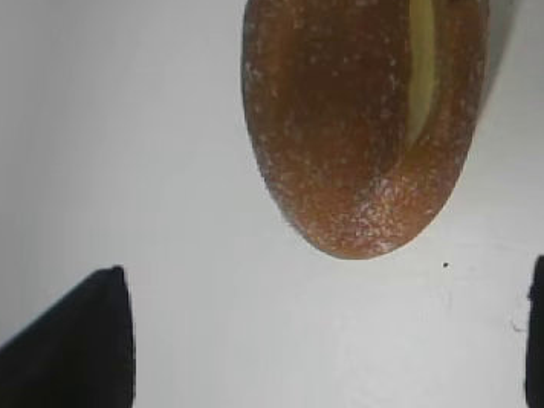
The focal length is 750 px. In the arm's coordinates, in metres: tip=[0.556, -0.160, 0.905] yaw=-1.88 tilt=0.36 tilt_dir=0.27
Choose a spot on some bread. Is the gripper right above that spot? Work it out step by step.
Bread: pixel (365, 35)
Going straight down, the gripper lands at: (378, 223)
Gap right in the image ~ -0.002 m
Gap up in the image ~ 0.047 m
Image right, in the arm's axes = (cos(yaw), sin(yaw)) = (cos(-1.88), sin(-1.88)) = (-0.304, -0.953)
Image up, in the arm's axes = (-sin(yaw), cos(yaw)) = (0.953, -0.304)
Move = gap right * image right + gap up * image up = -0.002 * (-0.304, -0.953) + 0.047 * (0.953, -0.304) = (0.045, -0.012) m
New position = tip + move = (0.556, -0.160) + (0.045, -0.012) = (0.601, -0.172) m
Distance to move = sqrt(0.045**2 + (-0.012)**2) = 0.047 m
Lined up (within 0.02 m)? 0.047 >= 0.02, so no
